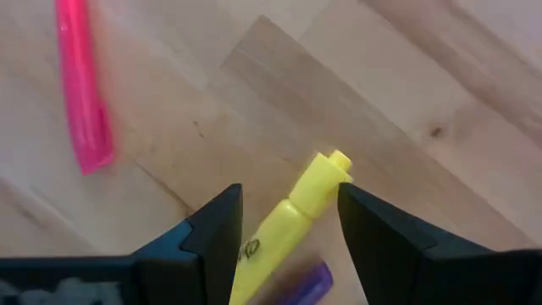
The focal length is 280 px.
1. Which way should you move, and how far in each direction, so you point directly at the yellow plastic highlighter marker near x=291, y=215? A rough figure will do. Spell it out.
Left one millimetre; down thirteen millimetres.
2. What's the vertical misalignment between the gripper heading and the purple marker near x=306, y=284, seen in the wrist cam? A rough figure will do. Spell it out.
Down fifty-one millimetres.
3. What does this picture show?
A close view of yellow, pink and purple markers on a wooden surface, with dark gripper jaws at the bottom edge.
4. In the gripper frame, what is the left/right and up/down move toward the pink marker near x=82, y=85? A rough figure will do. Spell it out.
Left ninety-two millimetres; up forty millimetres.
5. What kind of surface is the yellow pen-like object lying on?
a wooden surface
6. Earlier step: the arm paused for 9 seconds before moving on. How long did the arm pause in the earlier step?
9 seconds
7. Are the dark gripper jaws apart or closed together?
apart
